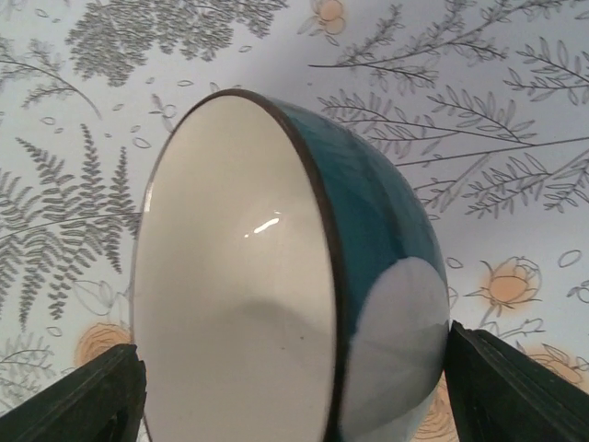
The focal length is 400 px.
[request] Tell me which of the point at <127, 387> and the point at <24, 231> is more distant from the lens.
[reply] The point at <24, 231>
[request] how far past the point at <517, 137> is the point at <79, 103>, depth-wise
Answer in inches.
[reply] 1.9 inches
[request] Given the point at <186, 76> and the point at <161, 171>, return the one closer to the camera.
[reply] The point at <161, 171>
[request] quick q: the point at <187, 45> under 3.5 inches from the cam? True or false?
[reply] False
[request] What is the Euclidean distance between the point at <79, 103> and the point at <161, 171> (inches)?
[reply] 4.0 inches
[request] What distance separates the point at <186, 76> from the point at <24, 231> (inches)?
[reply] 4.7 inches
